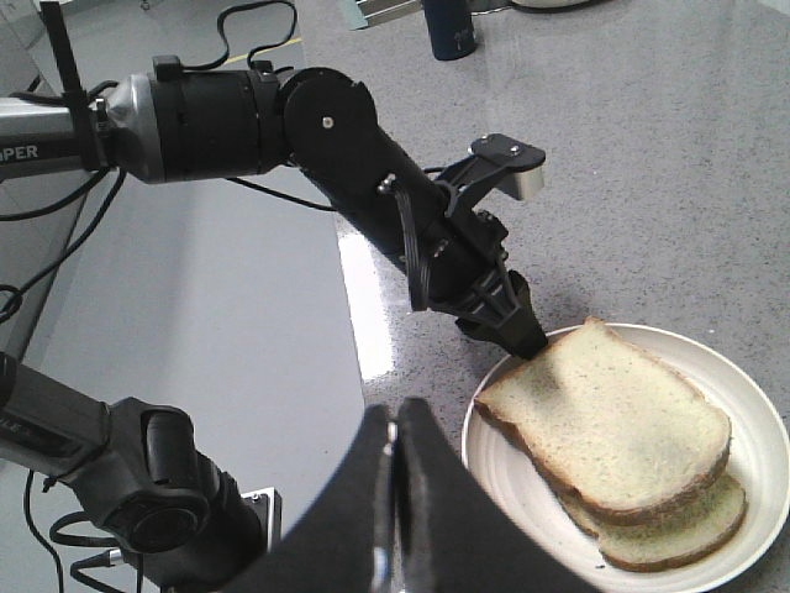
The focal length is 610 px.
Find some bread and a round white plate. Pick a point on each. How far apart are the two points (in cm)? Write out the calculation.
Bread: at (623, 437), depth ~ 36.2 cm
Round white plate: at (503, 470), depth ~ 42.4 cm
Gap across the image ~ 7.1 cm
Depth gap = 42.4 - 36.2 = 6.2 cm
Distance = sqrt(gap across the image**2 + depth gap**2) = sqrt(7.1**2 + 6.2**2) = 9.4 cm
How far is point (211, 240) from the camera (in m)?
2.32
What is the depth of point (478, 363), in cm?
49.7
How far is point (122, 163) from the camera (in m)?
0.31
